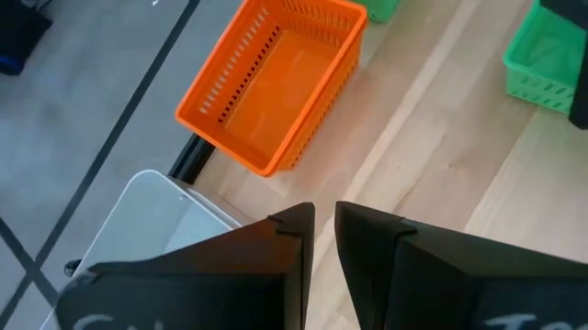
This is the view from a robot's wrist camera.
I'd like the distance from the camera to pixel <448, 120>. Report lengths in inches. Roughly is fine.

10 in

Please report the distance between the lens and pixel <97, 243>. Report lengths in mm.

251 mm

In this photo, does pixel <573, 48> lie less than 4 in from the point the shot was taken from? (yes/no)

no

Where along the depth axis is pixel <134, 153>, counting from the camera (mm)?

1252 mm

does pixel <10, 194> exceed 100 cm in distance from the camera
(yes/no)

yes

